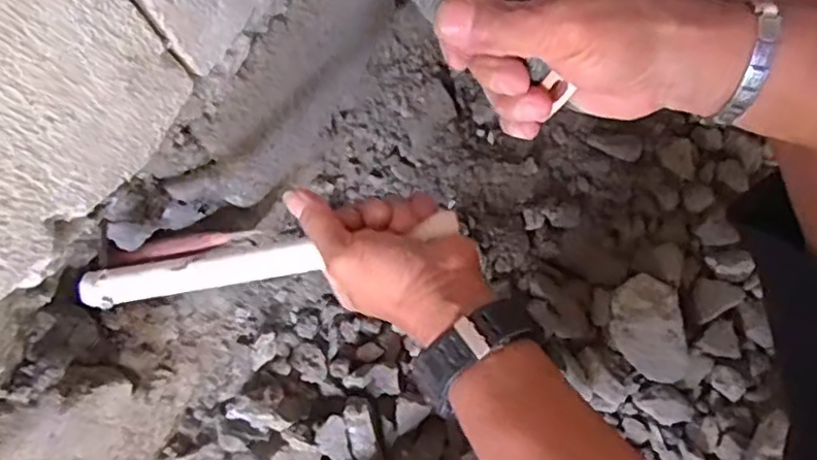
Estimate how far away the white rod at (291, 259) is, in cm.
41.1
